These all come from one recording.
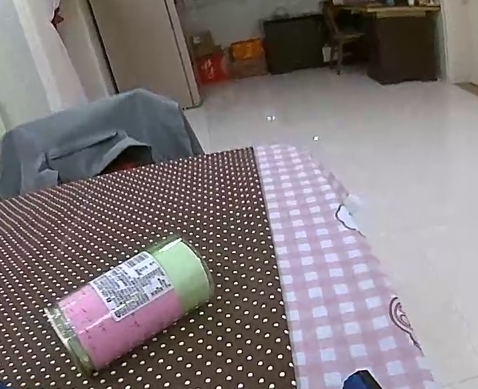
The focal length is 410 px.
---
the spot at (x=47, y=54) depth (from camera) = 6.9 ft.
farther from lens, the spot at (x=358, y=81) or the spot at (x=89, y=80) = The spot at (x=358, y=81).
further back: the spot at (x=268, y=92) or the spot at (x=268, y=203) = The spot at (x=268, y=92).
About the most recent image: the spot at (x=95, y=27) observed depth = 11.3 ft.
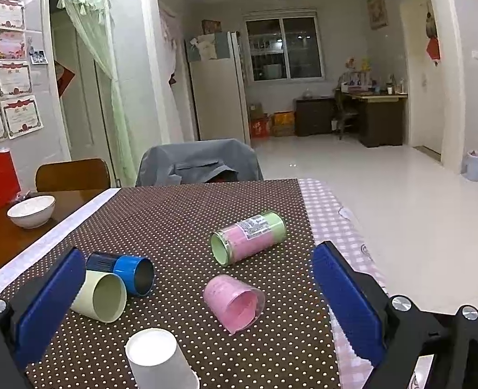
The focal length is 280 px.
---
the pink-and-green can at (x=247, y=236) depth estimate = 1.6 ft.
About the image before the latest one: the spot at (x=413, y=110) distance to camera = 9.6 ft.
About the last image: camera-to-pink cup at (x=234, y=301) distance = 1.2 ft.
